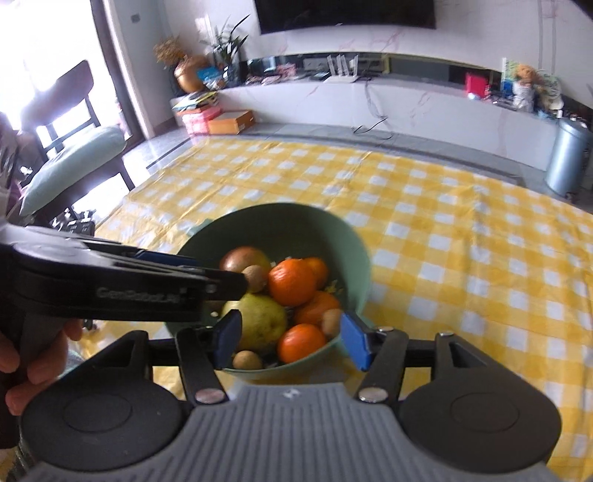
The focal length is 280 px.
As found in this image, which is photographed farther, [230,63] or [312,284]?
[230,63]

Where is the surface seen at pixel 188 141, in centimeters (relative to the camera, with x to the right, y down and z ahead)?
(-84.1, -87.8, 202.3)

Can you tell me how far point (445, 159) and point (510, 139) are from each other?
48.7 centimetres

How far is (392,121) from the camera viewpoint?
57.82 inches

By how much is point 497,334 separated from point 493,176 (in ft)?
4.182

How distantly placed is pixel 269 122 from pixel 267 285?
1904 mm

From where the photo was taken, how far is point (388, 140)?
4.726 feet

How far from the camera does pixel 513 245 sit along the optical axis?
307 mm

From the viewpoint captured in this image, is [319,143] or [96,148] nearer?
[96,148]

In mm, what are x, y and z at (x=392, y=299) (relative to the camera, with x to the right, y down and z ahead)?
(110, 55, 291)

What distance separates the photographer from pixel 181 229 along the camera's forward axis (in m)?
0.439

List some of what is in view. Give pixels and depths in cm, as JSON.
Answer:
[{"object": "cushion", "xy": [70, 159], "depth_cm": 66.4}, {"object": "pear", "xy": [261, 322], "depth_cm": 23.1}, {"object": "orange", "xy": [300, 343], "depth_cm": 21.8}]

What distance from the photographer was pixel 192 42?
6.080 feet

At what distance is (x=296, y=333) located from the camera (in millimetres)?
226

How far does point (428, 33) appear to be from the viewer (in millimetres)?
1142

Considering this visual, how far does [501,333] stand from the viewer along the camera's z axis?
230mm

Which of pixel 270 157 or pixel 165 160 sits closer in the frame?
pixel 270 157

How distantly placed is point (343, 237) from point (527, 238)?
12.16 inches
